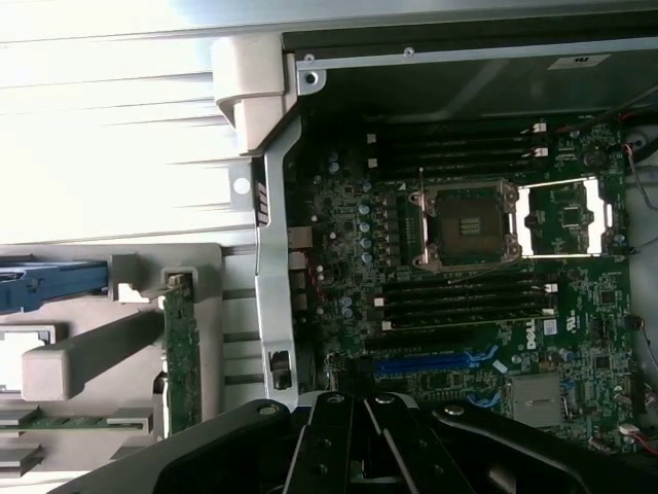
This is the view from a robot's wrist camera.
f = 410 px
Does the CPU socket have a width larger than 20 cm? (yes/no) no
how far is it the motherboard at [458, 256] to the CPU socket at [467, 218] 3.4 cm
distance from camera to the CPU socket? 35.1 cm
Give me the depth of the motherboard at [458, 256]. 35.1 cm
